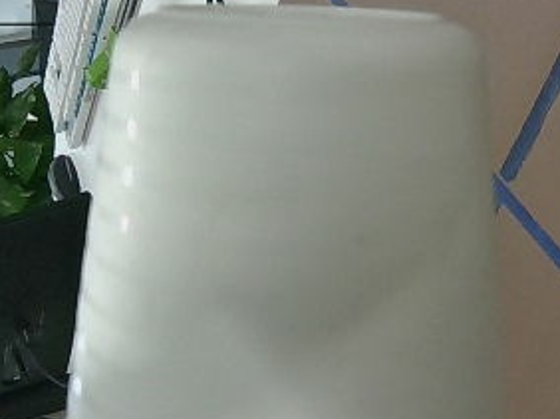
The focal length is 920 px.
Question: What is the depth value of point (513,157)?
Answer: I'd estimate 48.3 centimetres.

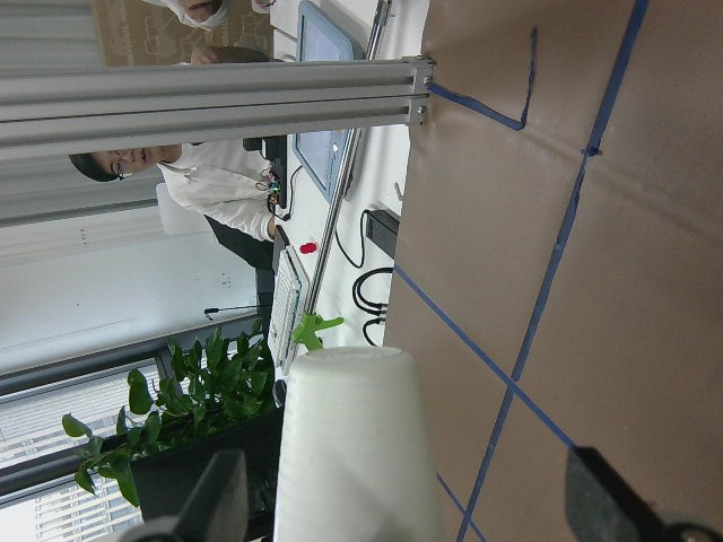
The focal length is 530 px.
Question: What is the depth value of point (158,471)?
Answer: I'd estimate 92.1 centimetres.

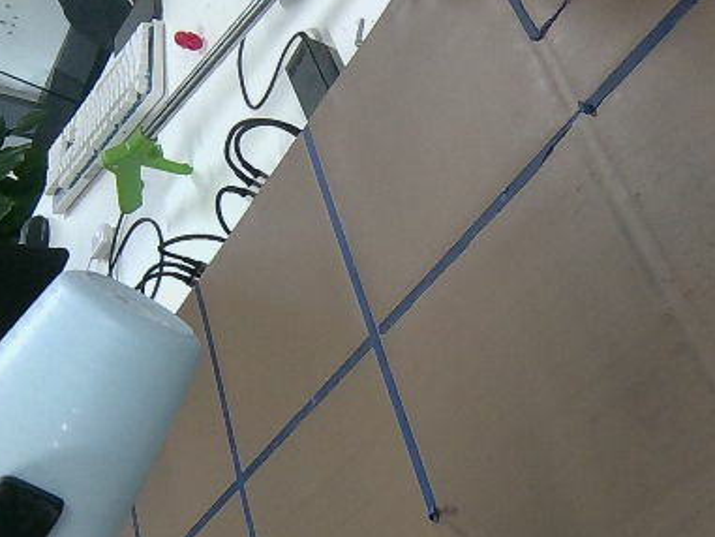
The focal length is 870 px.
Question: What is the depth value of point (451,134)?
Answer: I'd estimate 65.2 centimetres.

